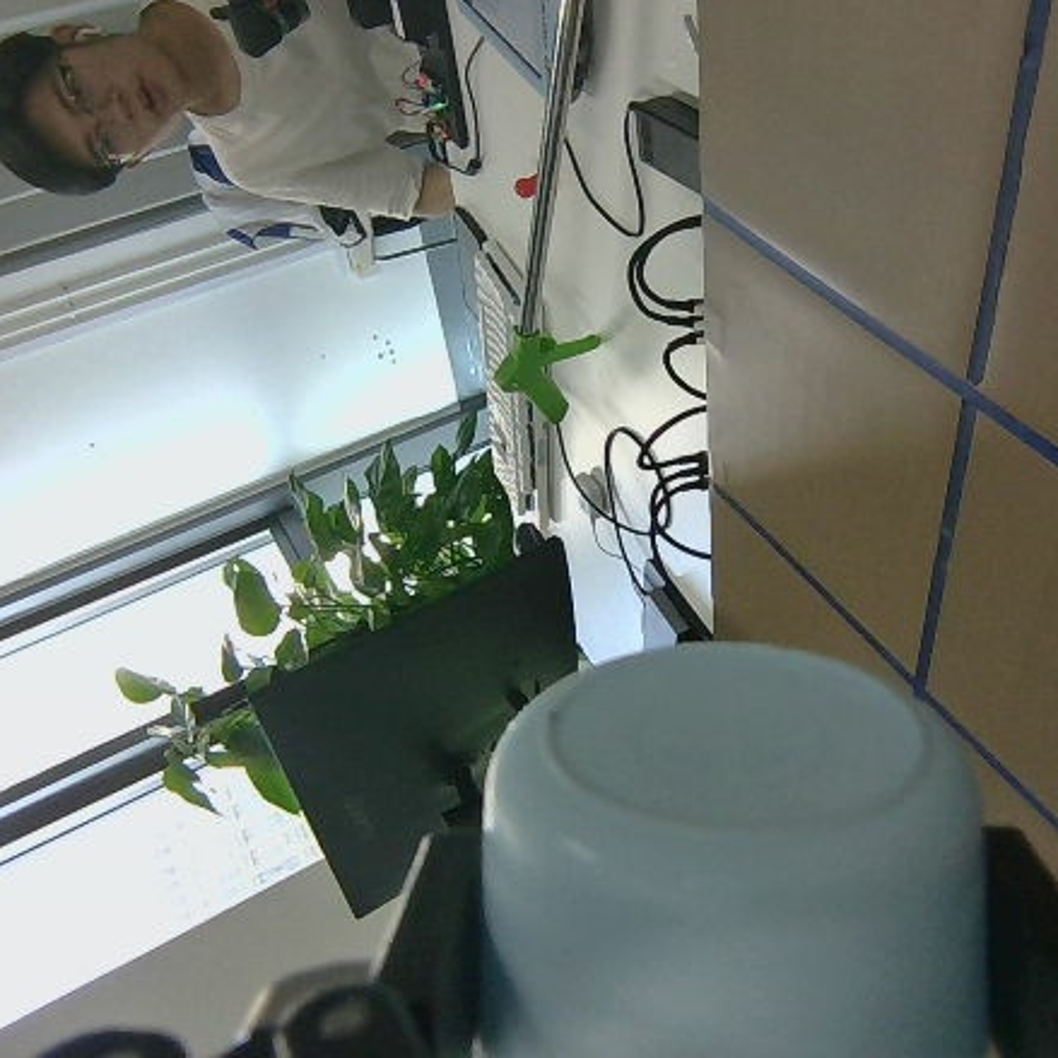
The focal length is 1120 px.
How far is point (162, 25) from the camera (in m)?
1.402
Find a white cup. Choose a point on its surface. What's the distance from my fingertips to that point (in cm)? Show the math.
Where the fingertips would meet: pixel (721, 883), depth ≈ 16.0 cm
White cup: pixel (733, 830), depth ≈ 10.9 cm
Ahead = object depth - fingertip depth = 10.9 - 16.0 = -5.1 cm
Right of the fingertips ≈ -0.2 cm
Down from the fingertips ≈ -2.3 cm
Distance = sqrt(ahead^2 + right^2 + down^2) = sqrt((-5.1)^2 + (-0.2)^2 + (-2.3)^2) = 5.6 cm
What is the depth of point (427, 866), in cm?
14.1
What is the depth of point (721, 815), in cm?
11.3
